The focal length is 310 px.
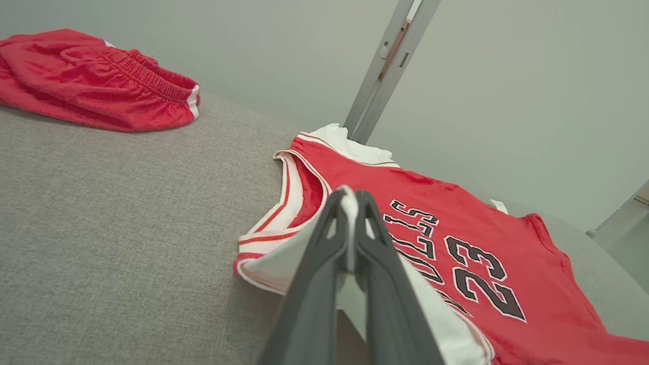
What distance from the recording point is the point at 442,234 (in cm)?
35.3

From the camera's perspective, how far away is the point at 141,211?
241 mm

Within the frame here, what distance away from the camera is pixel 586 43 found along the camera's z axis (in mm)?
682

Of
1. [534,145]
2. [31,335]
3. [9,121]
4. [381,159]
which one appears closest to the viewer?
[31,335]

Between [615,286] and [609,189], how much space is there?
68.6cm

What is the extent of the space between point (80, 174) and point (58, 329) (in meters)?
0.130

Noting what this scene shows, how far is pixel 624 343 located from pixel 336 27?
0.698 meters

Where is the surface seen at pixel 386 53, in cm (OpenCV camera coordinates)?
(14.6, -30.2, 70.5)

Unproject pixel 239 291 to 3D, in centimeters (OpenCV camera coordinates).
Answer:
(-6.0, 7.8, 21.9)

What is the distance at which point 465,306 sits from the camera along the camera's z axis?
0.896 ft

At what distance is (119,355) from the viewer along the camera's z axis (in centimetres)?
16.8

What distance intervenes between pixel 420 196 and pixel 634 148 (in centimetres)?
92.7

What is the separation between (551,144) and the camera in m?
0.834

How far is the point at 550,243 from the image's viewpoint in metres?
0.438

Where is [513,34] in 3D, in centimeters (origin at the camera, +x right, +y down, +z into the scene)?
(43.9, -34.5, 67.3)

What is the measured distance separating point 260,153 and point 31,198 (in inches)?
7.92

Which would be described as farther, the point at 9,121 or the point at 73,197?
the point at 9,121

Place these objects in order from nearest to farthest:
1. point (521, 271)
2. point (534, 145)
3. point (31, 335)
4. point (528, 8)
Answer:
point (31, 335)
point (521, 271)
point (528, 8)
point (534, 145)

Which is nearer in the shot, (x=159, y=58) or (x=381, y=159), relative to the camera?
(x=381, y=159)

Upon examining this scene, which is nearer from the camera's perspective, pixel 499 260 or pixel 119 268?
pixel 119 268

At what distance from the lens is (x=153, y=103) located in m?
0.318

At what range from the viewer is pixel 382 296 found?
0.069 metres

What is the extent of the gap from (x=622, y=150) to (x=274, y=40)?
41.46 inches
